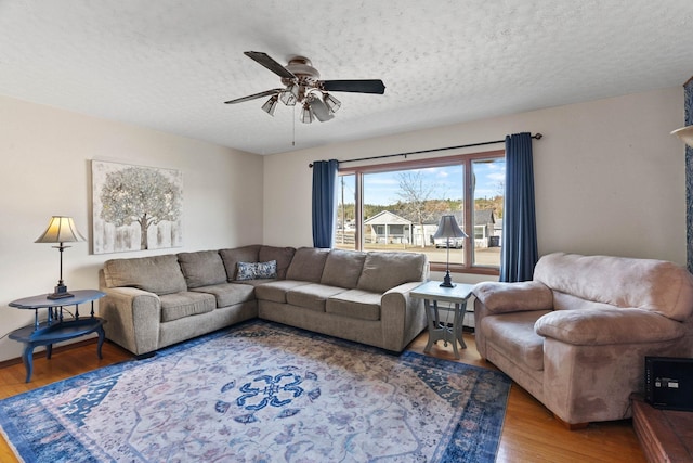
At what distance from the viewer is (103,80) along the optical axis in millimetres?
2555

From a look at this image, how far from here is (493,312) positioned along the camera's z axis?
2.77 metres

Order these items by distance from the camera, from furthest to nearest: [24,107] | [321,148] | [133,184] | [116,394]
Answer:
[321,148] > [133,184] > [24,107] > [116,394]

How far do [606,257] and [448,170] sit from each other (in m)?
1.91

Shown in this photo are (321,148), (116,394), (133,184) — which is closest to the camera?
(116,394)

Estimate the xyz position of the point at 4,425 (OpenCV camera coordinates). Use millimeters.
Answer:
(-2199, 1248, 1969)

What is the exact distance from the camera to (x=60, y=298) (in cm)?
276

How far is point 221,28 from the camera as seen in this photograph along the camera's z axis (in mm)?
1895

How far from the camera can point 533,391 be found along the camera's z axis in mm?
2162

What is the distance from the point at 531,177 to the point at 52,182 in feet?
16.4

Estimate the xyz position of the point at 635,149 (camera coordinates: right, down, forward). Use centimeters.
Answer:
(273, -78, 289)

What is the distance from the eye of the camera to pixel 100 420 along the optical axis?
202cm

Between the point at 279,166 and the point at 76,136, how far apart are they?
270 centimetres

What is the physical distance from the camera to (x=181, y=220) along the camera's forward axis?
168 inches

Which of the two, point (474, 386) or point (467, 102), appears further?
point (467, 102)

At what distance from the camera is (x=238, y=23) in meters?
1.84

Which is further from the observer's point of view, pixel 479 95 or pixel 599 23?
pixel 479 95

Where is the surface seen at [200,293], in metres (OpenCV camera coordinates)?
(-1.74, 0.74, 3.66)

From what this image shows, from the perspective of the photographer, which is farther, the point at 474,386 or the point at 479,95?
the point at 479,95

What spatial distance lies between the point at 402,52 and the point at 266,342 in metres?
3.03

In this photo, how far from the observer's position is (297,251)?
186 inches

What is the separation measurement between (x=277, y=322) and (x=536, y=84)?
3781mm

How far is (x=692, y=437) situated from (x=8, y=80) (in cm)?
521
